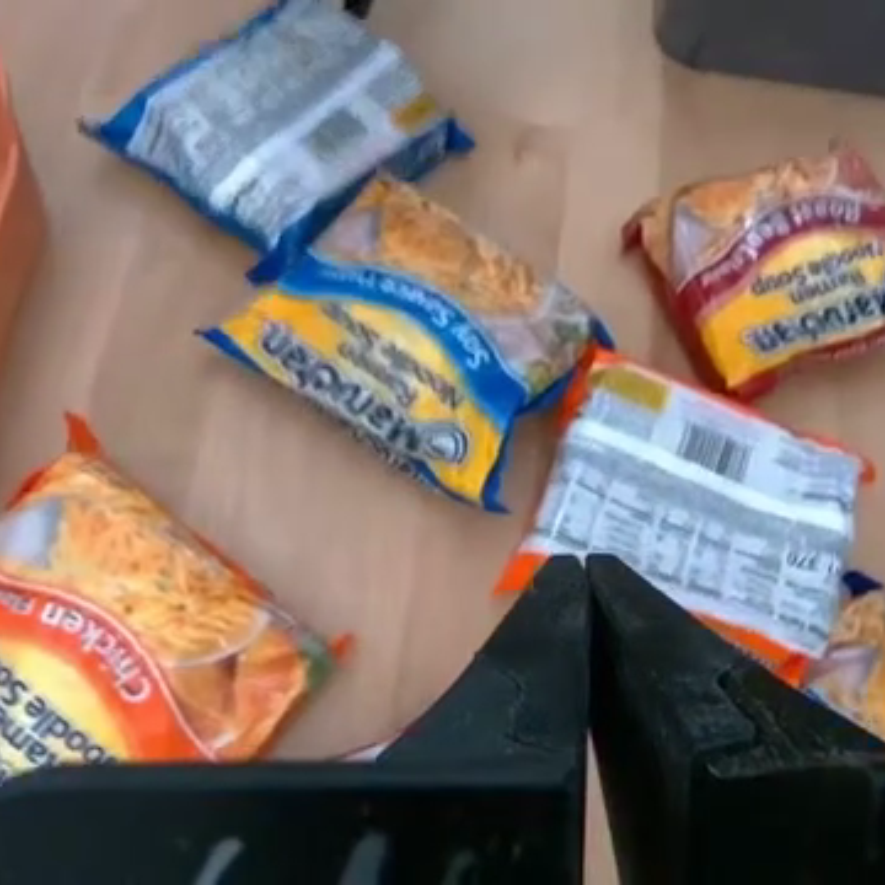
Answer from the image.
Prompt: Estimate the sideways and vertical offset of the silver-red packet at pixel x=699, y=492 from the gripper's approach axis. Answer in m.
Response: Right: 0.060 meters / down: 0.068 meters.

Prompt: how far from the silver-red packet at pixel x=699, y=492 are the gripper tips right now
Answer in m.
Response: About 0.215 meters.

